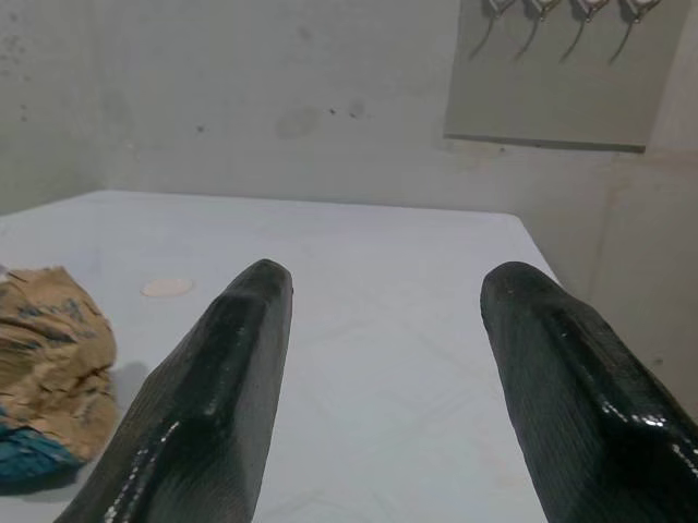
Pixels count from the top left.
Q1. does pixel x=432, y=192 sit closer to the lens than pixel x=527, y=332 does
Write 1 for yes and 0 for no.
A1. 0

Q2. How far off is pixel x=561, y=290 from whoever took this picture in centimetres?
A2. around 8.4 centimeters

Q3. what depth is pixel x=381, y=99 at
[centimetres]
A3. around 77.7 centimeters

